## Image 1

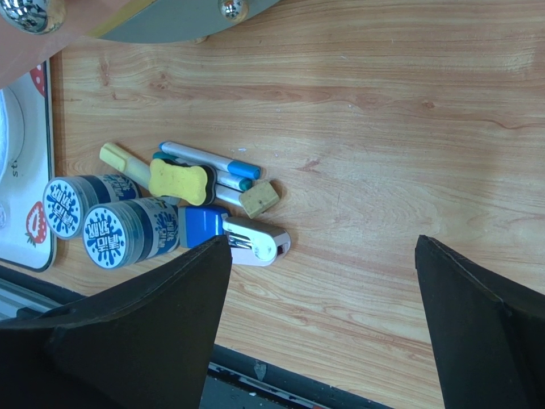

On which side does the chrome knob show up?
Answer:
Left
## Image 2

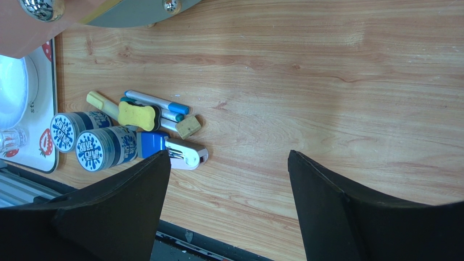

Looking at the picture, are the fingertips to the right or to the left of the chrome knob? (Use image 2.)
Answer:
Right
